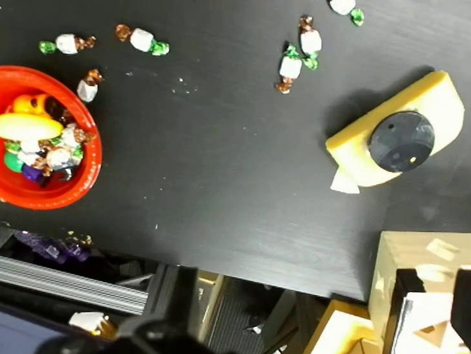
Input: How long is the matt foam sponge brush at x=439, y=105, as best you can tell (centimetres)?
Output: around 16.8 centimetres
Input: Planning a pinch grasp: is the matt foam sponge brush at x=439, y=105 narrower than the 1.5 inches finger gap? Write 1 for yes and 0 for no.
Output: 0
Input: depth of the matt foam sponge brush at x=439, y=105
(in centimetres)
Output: around 52.4 centimetres
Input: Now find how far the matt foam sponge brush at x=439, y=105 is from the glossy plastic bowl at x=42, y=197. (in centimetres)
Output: around 48.4 centimetres
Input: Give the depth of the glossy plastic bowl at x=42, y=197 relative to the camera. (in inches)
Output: around 23.2 inches
